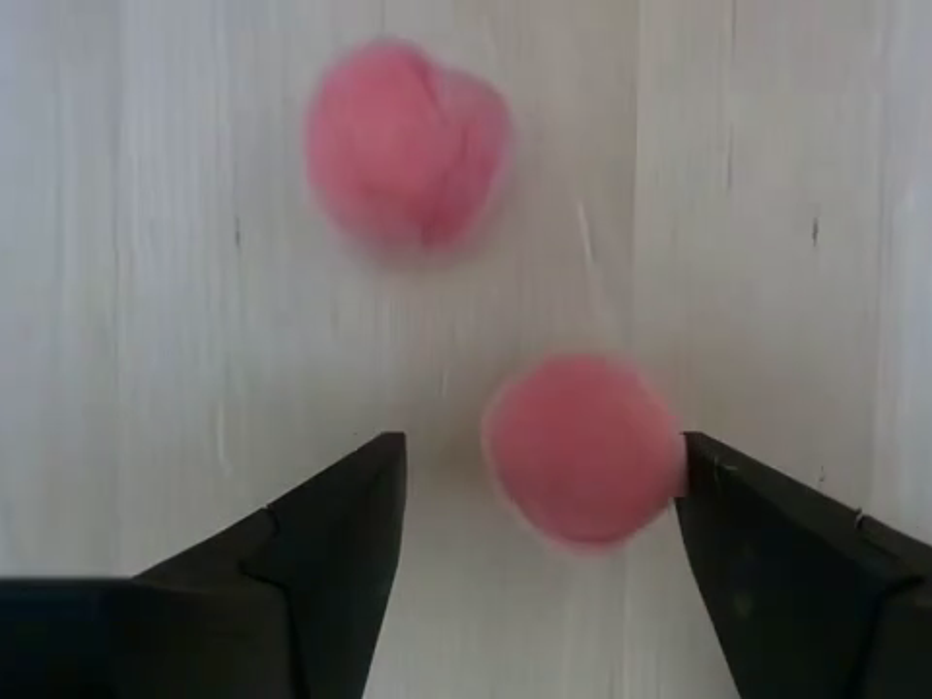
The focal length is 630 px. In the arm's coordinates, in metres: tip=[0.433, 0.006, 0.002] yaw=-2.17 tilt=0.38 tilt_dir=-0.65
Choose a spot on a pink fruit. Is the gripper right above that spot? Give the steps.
Pink fruit: pixel (583, 447)
Where the gripper would land: (545, 466)
Offset right in the image: about 0.005 m
Offset up in the image: about 0.005 m
Image right, in the arm's axes = (cos(yaw), sin(yaw)) = (cos(-2.17), sin(-2.17)) = (-0.564, -0.826)
Image up, in the arm's axes = (-sin(yaw), cos(yaw)) = (0.826, -0.564)
Move = offset right * image right + offset up * image up = 0.005 * (-0.564, -0.826) + 0.005 * (0.826, -0.564) = (0.001, -0.007) m
Goal = tip + move = (0.433, 0.006) + (0.001, -0.007) = (0.434, -0.001) m
Length of the move = sqrt(0.001^2 + (-0.007)^2) = 0.007 m
Lined up (within 0.02 m)? 0.007 < 0.02, so yes
